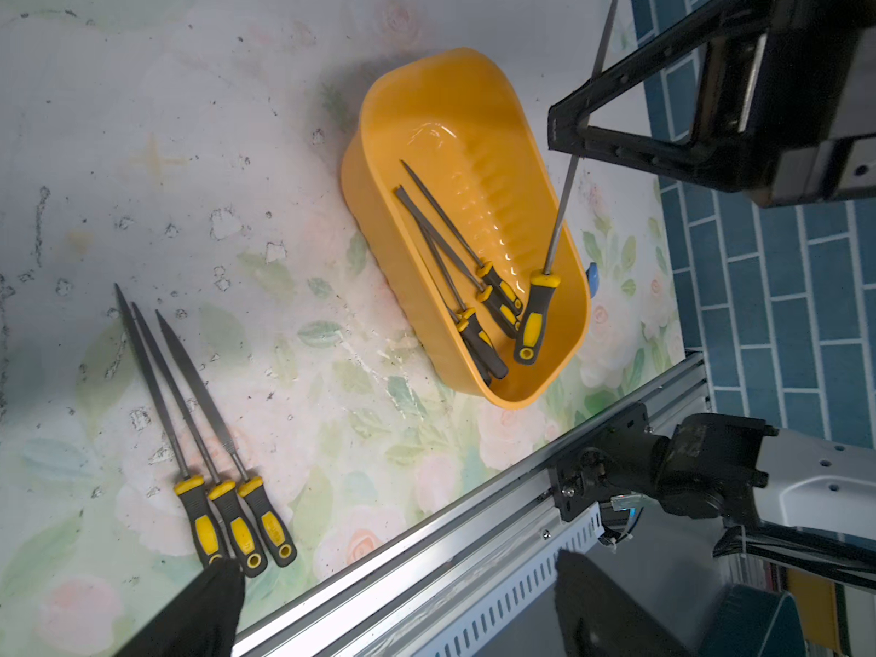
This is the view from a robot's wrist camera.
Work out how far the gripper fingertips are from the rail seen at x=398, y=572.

24.3 cm

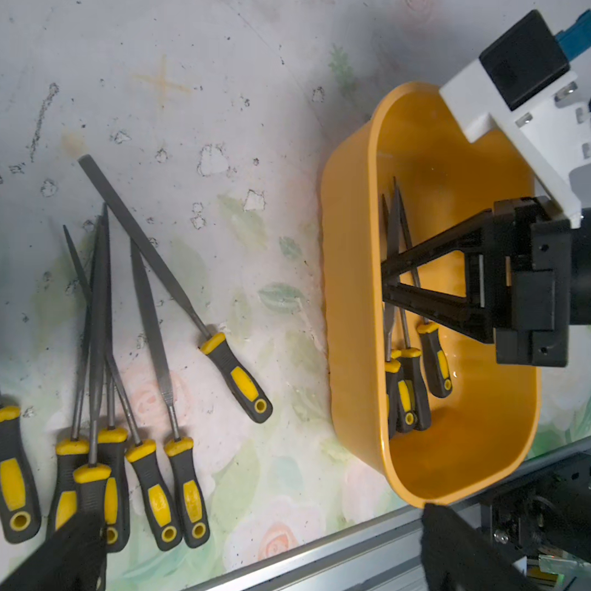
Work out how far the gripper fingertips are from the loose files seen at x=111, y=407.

13.8 cm

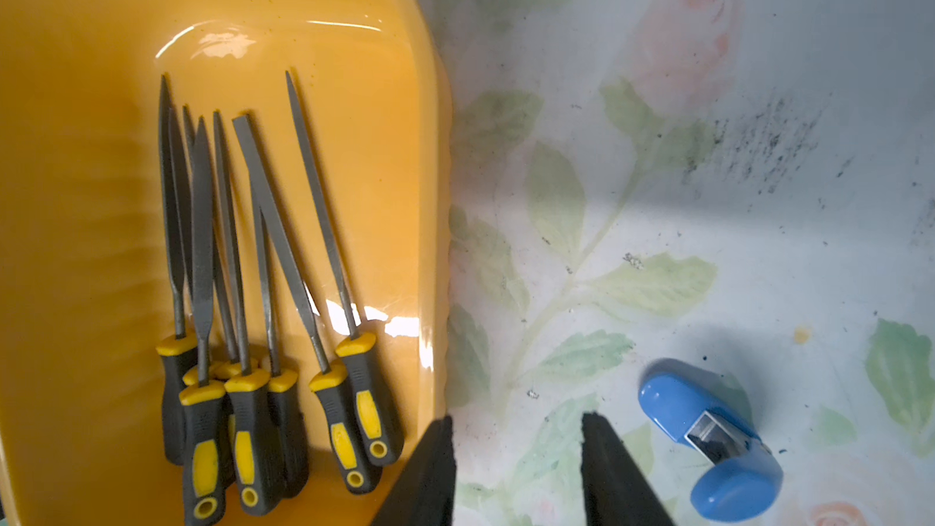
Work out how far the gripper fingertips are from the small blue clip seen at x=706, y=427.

12.6 cm

